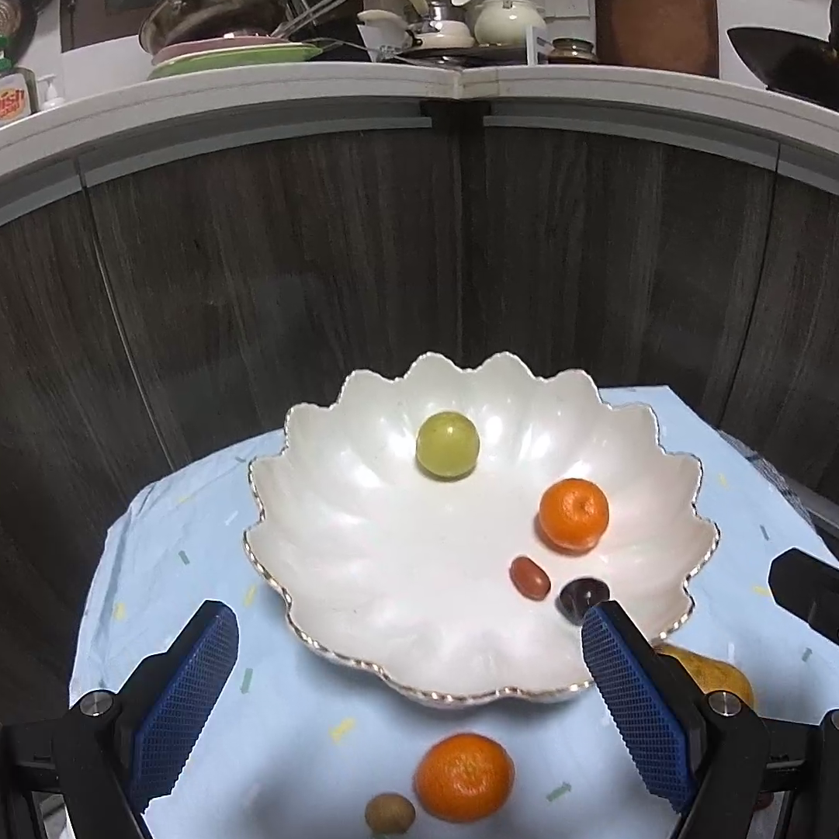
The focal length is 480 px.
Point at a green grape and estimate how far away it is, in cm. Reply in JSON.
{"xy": [447, 445], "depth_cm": 33.7}
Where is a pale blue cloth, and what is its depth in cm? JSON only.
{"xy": [292, 733], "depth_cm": 22.1}
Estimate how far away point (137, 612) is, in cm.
27.3
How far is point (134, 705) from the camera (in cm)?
6.8
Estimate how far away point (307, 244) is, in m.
0.432
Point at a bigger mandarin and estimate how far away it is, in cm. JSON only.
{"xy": [464, 777], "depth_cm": 17.6}
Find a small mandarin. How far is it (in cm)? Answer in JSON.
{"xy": [573, 515], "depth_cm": 28.1}
